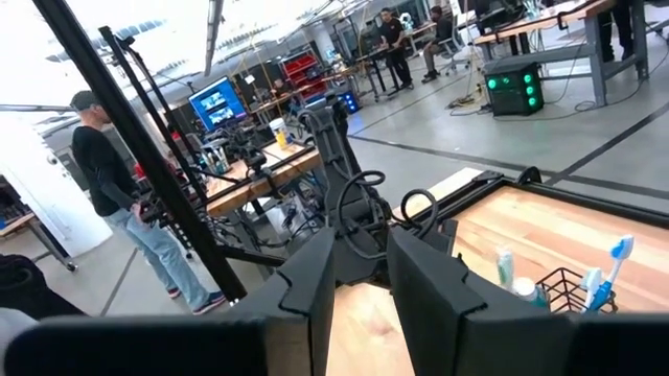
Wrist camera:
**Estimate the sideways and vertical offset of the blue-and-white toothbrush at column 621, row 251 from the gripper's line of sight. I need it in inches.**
Right by 12.9 in and down by 6.1 in.

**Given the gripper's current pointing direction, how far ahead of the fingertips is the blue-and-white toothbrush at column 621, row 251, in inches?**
About 9.7 in.

